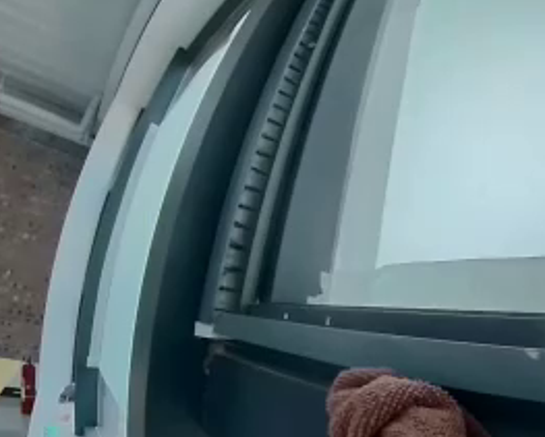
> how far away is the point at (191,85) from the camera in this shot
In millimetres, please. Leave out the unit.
1445
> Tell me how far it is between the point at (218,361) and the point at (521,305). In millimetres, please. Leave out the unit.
209
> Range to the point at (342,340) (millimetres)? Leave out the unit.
113
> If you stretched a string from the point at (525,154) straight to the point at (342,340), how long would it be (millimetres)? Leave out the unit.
159
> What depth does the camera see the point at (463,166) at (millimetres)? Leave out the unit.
188
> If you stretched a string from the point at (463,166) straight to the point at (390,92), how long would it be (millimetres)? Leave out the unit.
132
